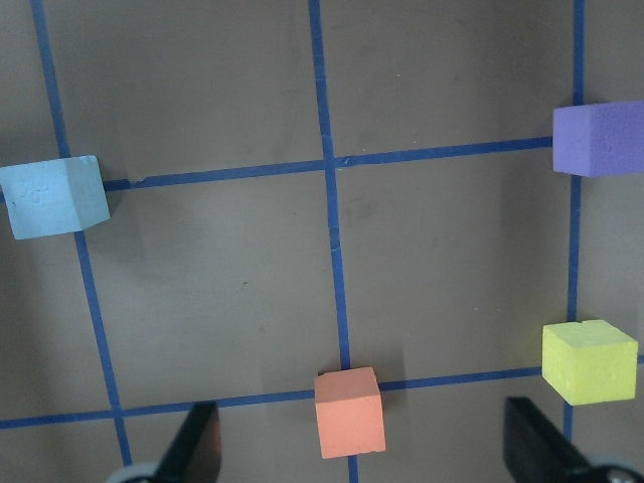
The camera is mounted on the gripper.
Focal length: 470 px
closest to cam between pixel (x=618, y=349) and pixel (x=579, y=431)?
pixel (x=618, y=349)
In this picture, how far from the camera is pixel (x=23, y=60), in metres? Leave out the unit.
0.42
When you look at this photo, can you tell me which of the two, pixel (x=507, y=362) or pixel (x=161, y=85), is positioned farther away from the camera that took it?
pixel (x=507, y=362)
How far does pixel (x=210, y=132) lie from the point of view of this shot, in metres? Leave out the unit.
0.44
Please report the distance between the lens and pixel (x=292, y=99). Report lengths in metres. Leave out the unit.
0.43
How far off is pixel (x=579, y=431) from pixel (x=507, y=362), in metres? Leave out the unit.
0.12
